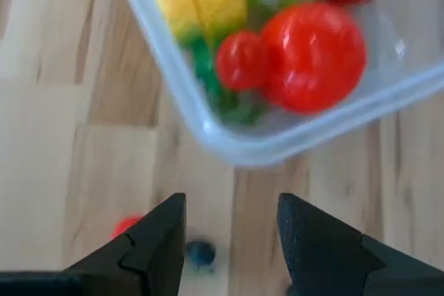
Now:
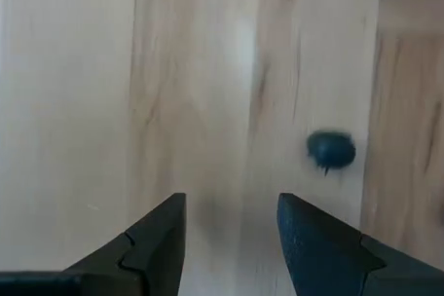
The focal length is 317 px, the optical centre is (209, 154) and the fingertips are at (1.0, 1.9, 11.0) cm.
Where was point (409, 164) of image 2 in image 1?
[260, 257]
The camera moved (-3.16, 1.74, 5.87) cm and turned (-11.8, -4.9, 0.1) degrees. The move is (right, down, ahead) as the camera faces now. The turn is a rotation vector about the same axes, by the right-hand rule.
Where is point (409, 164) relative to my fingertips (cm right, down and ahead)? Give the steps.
Same point in image 1: (260, 257)
Lens distortion: small
With the camera's turn undone = (260, 257) rotated by (11.8, 4.9, -0.1) degrees = (286, 189)
Disparity in x = 286 - 409 = -123 px
Pixels from centre = 286 - 209 = 77 px
Depth = (focal length * move right - pixels from centre * move ahead) / disparity = (317 * (-3.16) - 77 * 5.87) / (-123) = (-1001.72 - 451.99) / (-123) = -1453.71 / (-123) = 11.8 cm
Right of the camera = (x - centre x) * depth / focal length = (409 - 209) * 11.8 / 317 = 7.4 cm
Down from the camera = (y - centre y) * depth / focal length = (164 - 154) * 11.8 / 317 = 0.4 cm
From the fingertips = (right, down, depth) - fingertips = (7.4, 0.4, 11.8) - (1.0, 1.9, 11.0) = (6.4, -1.5, 0.8) cm
If I closed now, would that point be between the fingertips? no
